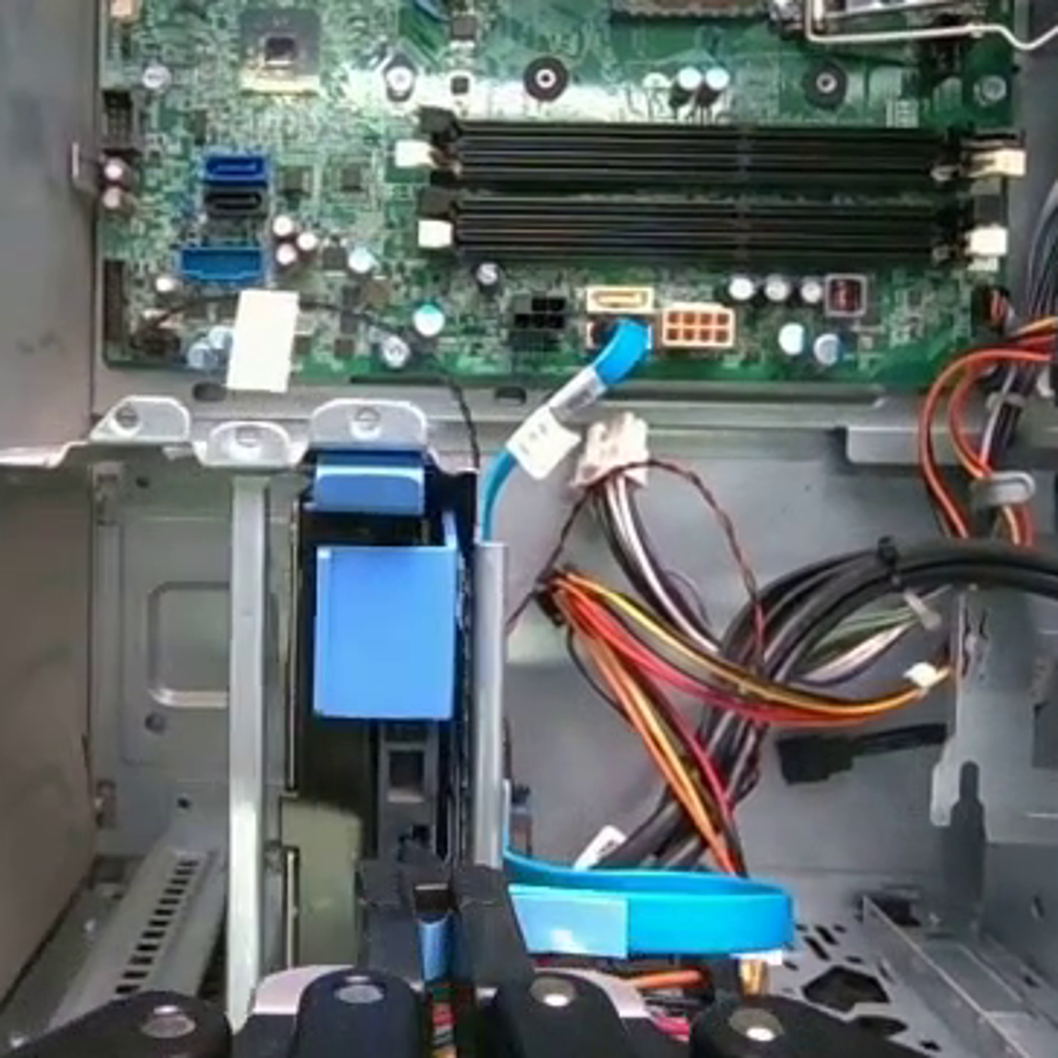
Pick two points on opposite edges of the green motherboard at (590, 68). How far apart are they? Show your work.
True span ≈ 24.2 cm
Edges: (107, 64), (1014, 73)
Apparent span = √((1014 − 107)² + (73 − 64)²) = 907 px
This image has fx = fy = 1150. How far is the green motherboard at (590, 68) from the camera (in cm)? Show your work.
Distance from the camera = focal length × true span / apparent span = 1150 × 24.2 / 907 = 30.7 cm
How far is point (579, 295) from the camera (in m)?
0.31
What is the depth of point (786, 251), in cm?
30.1
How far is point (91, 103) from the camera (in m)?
0.30
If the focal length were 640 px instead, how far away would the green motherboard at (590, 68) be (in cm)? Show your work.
Distance from the camera = focal length × true span / apparent span = 640 × 24.2 / 907 = 17.1 cm
